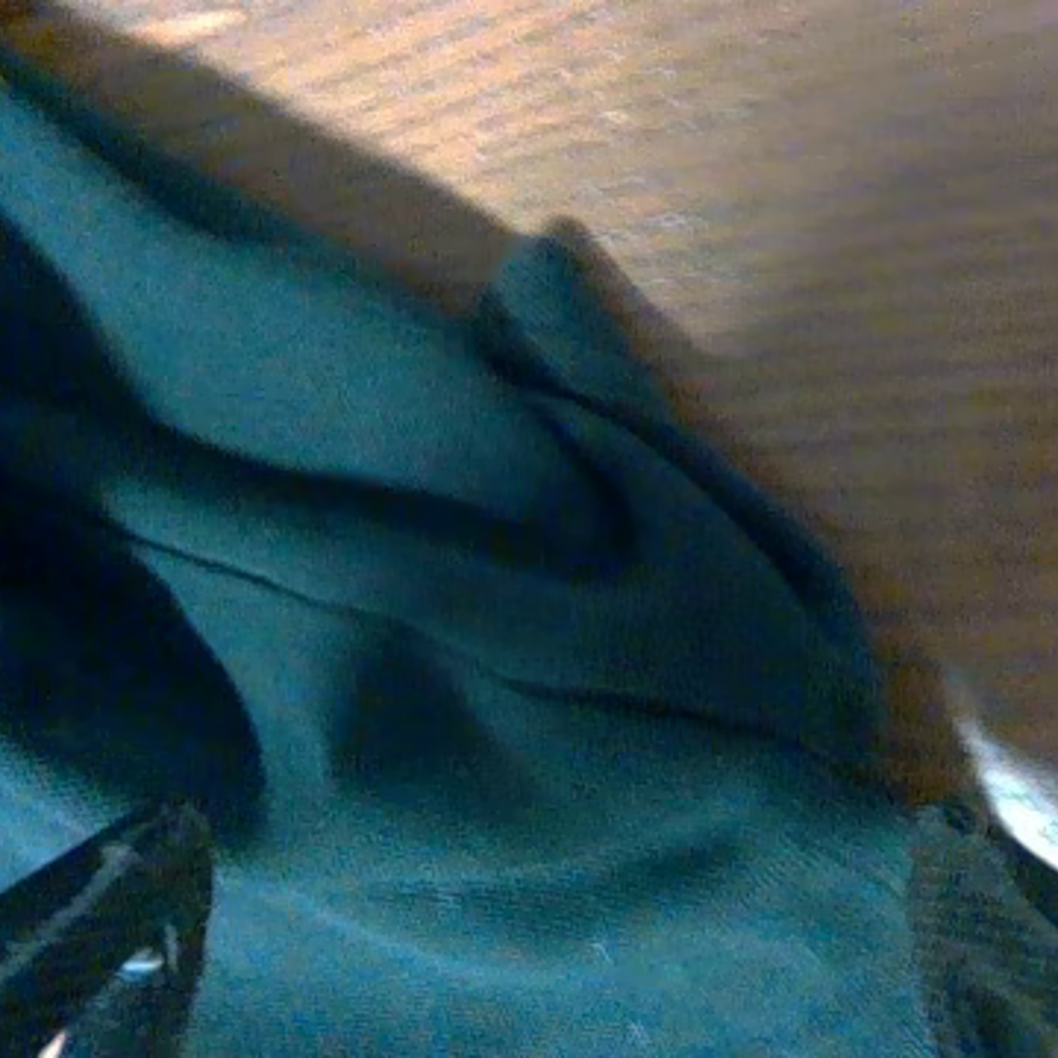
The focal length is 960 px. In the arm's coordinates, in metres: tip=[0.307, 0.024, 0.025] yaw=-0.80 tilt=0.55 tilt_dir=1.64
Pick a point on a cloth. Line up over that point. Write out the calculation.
Cloth: pixel (136, 524)
Spot straight below the gripper: (634, 803)
Error right in the picture ~ -0.072 m
Error up in the picture ~ 0.031 m
Picture right, in the arm's axes = (cos(yaw), sin(yaw)) = (cos(-0.80), sin(-0.80)) = (0.697, -0.717)
Picture up, in the arm's axes = (-sin(yaw), cos(yaw)) = (0.717, 0.697)
Move = error right * picture right + error up * picture up = -0.072 * (0.697, -0.717) + 0.031 * (0.717, 0.697) = (-0.028, 0.073) m
Target = tip + move = (0.307, 0.024) + (-0.028, 0.073) = (0.279, 0.097) m
Distance to move = sqrt((-0.028)**2 + 0.073**2) = 0.078 m
Lined up already (within 0.02 m)? 0.078 >= 0.02, so no
